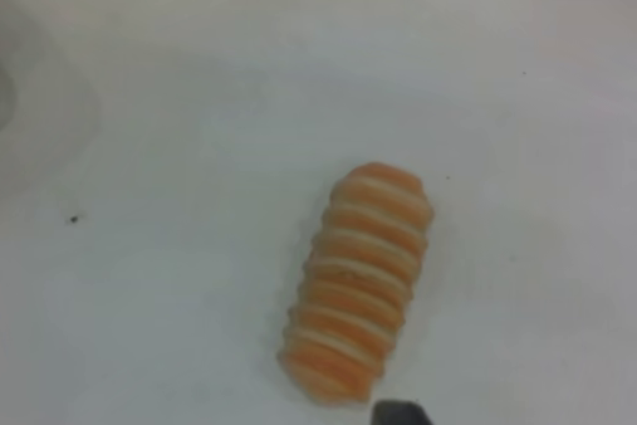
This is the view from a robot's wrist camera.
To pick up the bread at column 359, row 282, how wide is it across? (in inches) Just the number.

2.4

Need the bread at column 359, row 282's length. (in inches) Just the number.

5.8

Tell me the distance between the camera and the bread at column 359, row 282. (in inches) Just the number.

16.6

